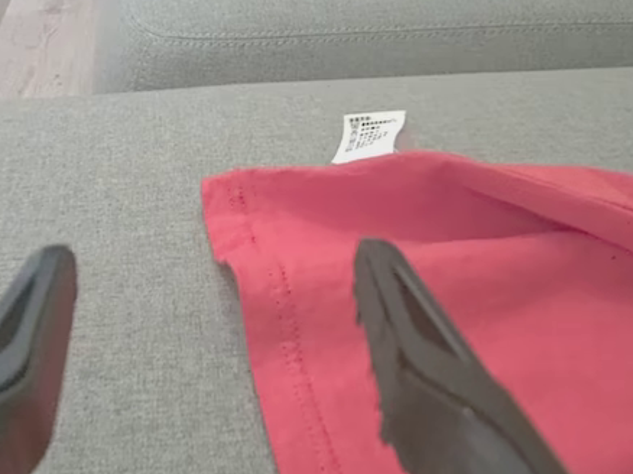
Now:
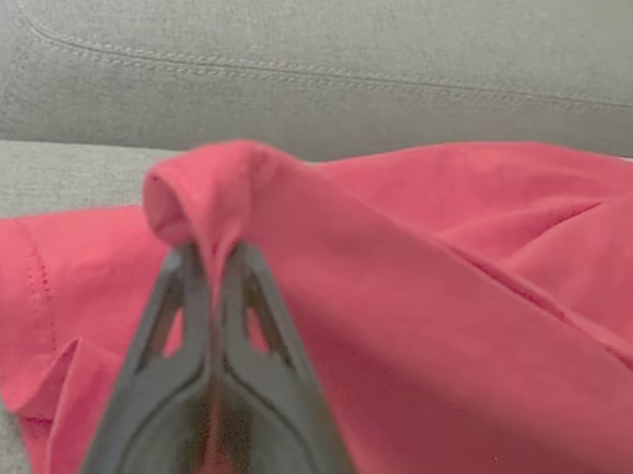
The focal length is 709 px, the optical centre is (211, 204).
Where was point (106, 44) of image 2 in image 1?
[206, 33]
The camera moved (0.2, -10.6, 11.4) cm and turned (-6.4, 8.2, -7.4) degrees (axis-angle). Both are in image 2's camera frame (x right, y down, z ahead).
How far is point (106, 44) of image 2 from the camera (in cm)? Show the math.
Same point in image 1: (206, 33)
Lens distortion: small
Corrected for the turn = (206, 33) rotated by (6.4, -8.2, 7.4) degrees = (130, -61)
Shift in y = -61 − 44 = -105 px
Pixels from centre = -61 − 204 = -265 px
Depth = (focal length × move down − pixels from centre × move ahead) / shift = (709 × (-10.6) − (-265) × 11.4) / (-105) = (-7515.4 − (-3021)) / (-105) = -4494.4 / (-105) = 42.8 cm
